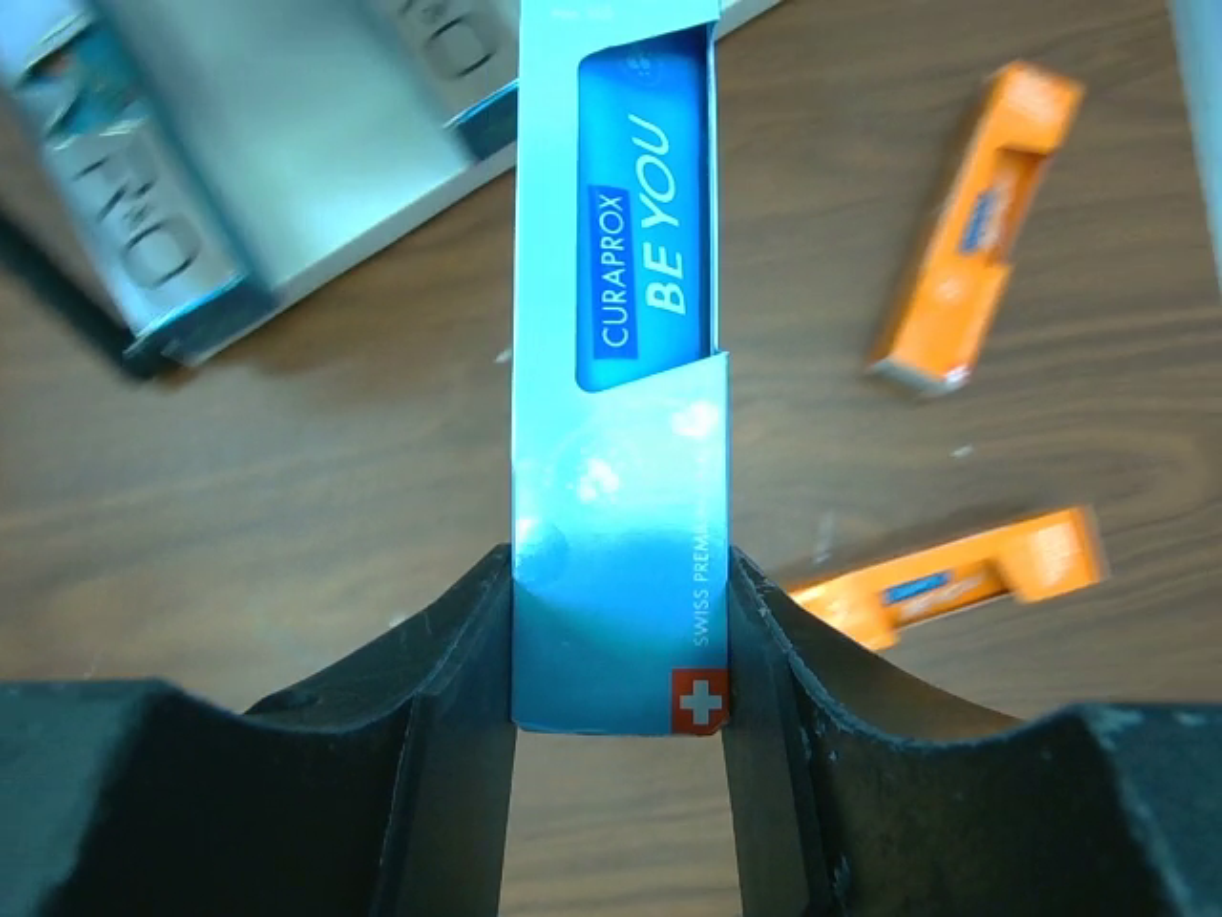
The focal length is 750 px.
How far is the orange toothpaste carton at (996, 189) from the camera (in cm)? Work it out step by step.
Actual size ≈ 15.9 cm
Opposite edges: (911, 386), (1048, 71)
Size in the image = √((1048 - 911)² + (386 - 71)²) = 344 px
Distance from the camera = focal length × actual size / size in the image = 750 × 15.9 / 344 = 34.7 cm
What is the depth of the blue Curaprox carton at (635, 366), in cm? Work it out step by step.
Actual size ≈ 3.6 cm
Opposite edges: (514, 367), (726, 366)
Size in the image = √((726 - 514)² + (367 - 366)²) = 212 px
Distance from the camera = focal length × actual size / size in the image = 750 × 3.6 / 212 = 12.7 cm
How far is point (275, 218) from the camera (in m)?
0.348
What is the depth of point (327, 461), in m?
0.368
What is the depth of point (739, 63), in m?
0.382
